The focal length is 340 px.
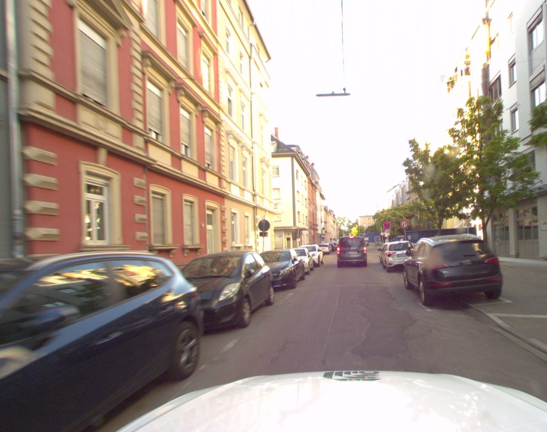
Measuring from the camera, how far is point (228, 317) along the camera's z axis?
6.57 meters

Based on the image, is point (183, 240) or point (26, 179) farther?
point (183, 240)

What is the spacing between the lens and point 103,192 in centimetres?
1056

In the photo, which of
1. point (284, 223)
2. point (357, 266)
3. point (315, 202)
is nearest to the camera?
point (357, 266)

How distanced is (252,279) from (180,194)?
25.5ft

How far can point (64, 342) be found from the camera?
9.29ft

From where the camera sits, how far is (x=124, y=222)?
10.9 m

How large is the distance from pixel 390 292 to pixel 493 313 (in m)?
3.94

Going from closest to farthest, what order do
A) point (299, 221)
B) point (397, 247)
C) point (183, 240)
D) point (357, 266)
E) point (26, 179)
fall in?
point (26, 179), point (183, 240), point (397, 247), point (357, 266), point (299, 221)

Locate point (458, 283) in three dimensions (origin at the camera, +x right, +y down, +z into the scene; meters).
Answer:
(4.15, 1.49, 6.93)

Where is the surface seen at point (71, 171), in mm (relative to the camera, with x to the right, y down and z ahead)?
(-4462, -964, 9194)

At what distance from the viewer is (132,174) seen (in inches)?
448

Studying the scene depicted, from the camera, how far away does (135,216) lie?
11369mm

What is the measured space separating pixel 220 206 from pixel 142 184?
7012 millimetres

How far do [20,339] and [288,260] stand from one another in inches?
426

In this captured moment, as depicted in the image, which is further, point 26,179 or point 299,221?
point 299,221

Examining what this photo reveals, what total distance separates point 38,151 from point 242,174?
14.6 meters

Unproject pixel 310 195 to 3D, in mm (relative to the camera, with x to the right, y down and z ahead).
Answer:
(6825, -3507, 59735)

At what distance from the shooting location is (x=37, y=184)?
8236 millimetres

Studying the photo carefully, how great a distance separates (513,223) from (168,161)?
19088 mm

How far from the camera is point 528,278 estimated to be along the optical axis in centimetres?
951

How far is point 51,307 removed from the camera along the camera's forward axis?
9.11 ft
